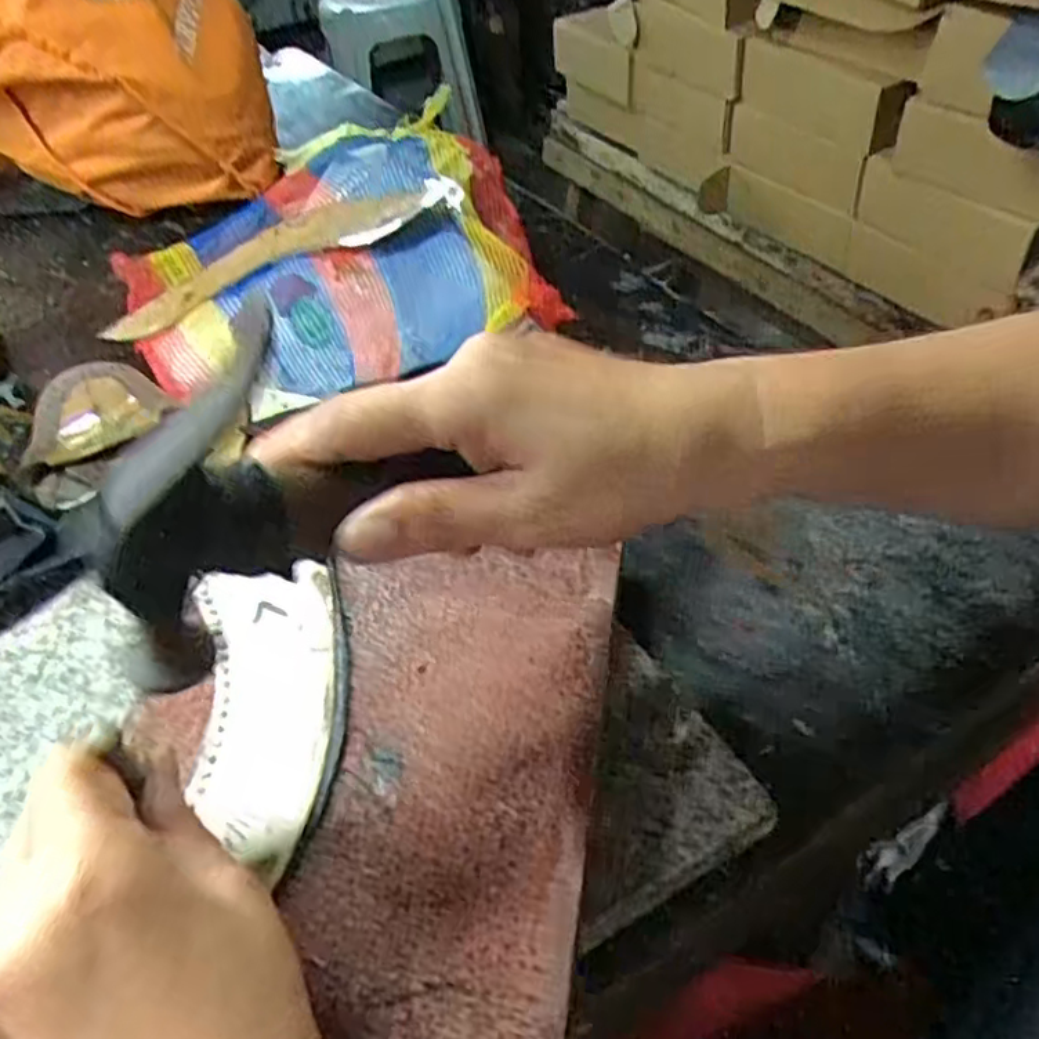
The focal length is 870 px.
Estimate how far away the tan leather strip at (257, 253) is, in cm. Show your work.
Edges: (99, 333), (459, 185)
Real size ≈ 25.9 cm
Size in pixels = sqrt((459 - 99)^2 + (333 - 185)^2) = 389 px
Depth = focal length * real size / size in pixels = 870 * 25.9 / 389 = 57.9 cm
